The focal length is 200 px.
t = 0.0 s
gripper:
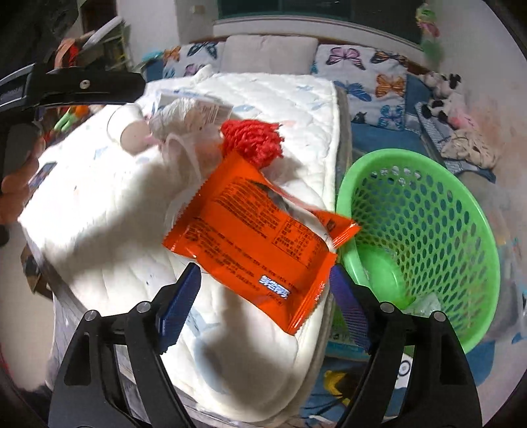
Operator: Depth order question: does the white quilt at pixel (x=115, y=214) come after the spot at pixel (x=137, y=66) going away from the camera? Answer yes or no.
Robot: No.
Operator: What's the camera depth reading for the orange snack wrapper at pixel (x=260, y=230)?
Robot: Roughly 124 mm.
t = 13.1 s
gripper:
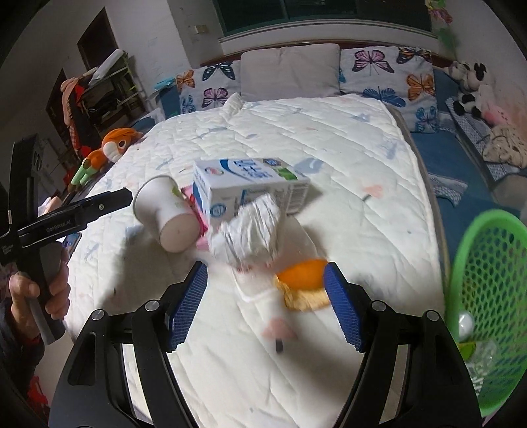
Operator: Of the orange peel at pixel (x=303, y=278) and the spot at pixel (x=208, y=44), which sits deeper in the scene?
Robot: That's the spot at pixel (x=208, y=44).
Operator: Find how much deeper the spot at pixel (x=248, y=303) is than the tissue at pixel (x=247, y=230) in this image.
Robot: by 36 mm
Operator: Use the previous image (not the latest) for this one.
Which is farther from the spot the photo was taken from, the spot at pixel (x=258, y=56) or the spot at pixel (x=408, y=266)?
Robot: Farther: the spot at pixel (x=258, y=56)
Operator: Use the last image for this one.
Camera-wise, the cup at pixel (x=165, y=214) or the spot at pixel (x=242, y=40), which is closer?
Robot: The cup at pixel (x=165, y=214) is closer.
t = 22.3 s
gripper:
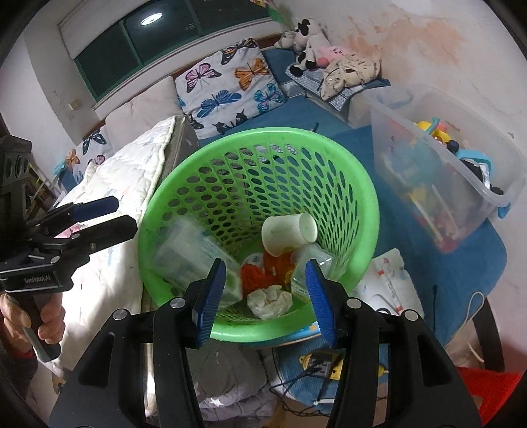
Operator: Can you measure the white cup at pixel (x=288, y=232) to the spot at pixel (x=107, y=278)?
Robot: My estimate is 288 mm.
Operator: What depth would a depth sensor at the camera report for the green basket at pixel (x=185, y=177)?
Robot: Roughly 276 mm.
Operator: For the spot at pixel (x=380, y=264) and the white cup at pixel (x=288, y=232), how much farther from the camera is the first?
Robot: Just about 56 mm.
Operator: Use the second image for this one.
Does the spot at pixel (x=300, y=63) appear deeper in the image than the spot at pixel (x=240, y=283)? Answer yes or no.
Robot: Yes.
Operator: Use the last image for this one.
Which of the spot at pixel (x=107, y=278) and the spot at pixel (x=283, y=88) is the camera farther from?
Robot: The spot at pixel (x=283, y=88).
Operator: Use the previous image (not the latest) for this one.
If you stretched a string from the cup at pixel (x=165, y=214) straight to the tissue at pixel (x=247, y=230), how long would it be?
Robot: About 113 mm.
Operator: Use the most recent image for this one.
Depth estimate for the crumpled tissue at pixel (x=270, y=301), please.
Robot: The crumpled tissue at pixel (x=270, y=301) sits about 261 mm away.
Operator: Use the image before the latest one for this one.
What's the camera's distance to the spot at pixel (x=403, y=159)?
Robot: 241 mm from the camera.
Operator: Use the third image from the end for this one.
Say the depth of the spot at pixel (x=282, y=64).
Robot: Estimated at 920 mm.
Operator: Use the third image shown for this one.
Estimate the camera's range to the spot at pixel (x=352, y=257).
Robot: It's about 151 mm away.
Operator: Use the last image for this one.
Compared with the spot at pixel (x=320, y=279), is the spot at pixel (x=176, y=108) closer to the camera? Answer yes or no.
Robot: No.
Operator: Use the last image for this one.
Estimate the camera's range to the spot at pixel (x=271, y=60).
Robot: The spot at pixel (x=271, y=60) sits about 1000 mm away.
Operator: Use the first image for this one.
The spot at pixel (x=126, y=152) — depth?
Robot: I'd say 265 mm.
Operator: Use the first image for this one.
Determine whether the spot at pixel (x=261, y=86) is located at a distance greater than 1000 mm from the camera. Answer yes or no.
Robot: No.
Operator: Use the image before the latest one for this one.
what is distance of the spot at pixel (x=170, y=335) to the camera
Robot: 63 mm from the camera.
